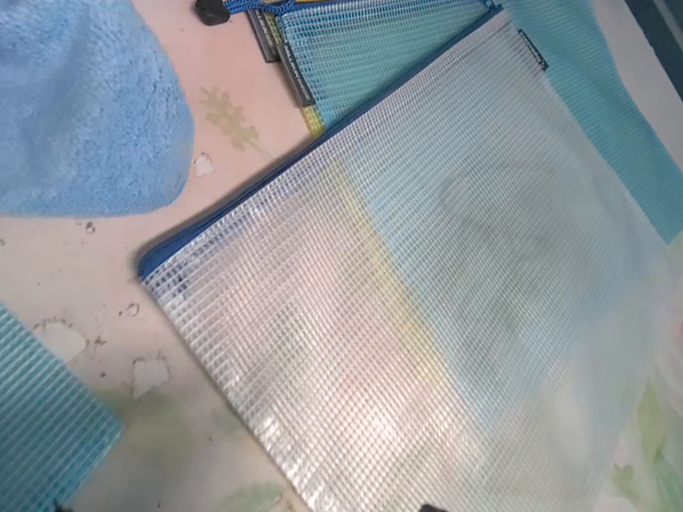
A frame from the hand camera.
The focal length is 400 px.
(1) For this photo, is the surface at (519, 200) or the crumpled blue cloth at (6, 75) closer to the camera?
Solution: the crumpled blue cloth at (6, 75)
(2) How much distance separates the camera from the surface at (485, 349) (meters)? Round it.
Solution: 0.24 meters
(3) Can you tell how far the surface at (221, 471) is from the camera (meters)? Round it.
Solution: 0.14 meters
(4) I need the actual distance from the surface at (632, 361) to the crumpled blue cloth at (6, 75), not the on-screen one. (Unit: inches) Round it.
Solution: 15 inches
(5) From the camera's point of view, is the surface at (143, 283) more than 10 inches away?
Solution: no
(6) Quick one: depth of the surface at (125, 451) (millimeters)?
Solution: 123 millimeters
